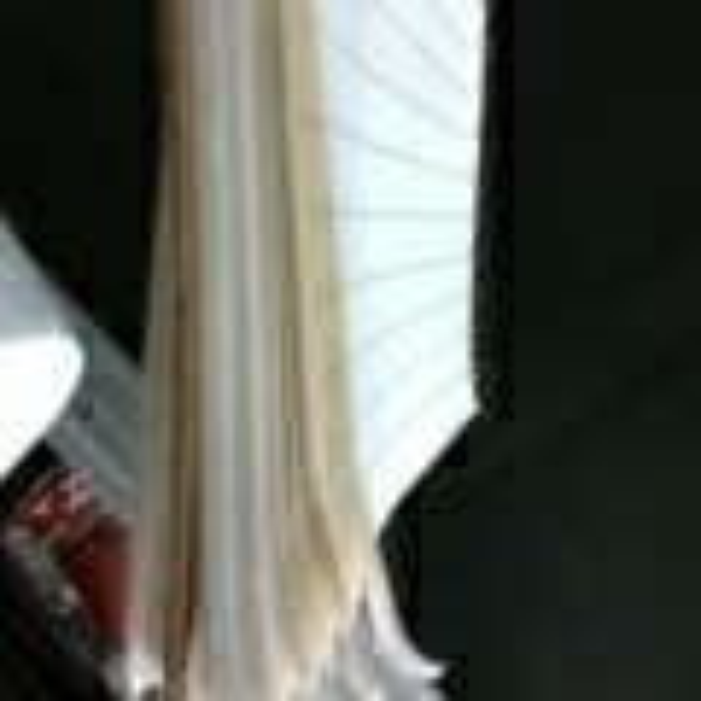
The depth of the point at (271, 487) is 8 cm.
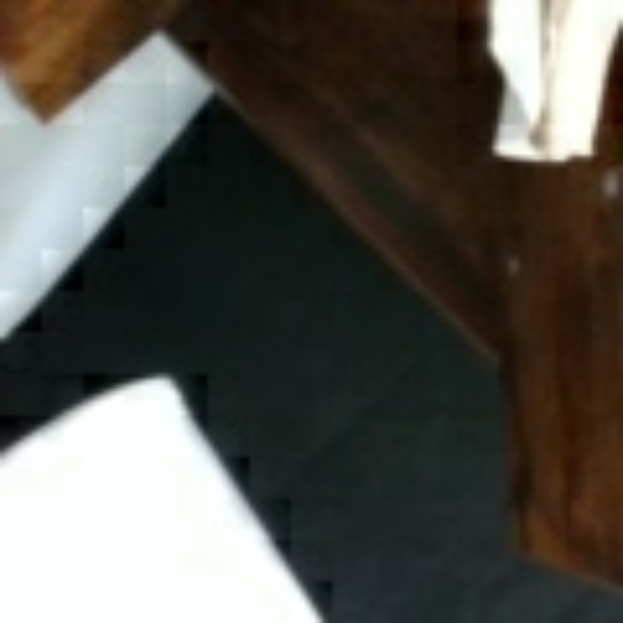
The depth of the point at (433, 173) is 37 cm.
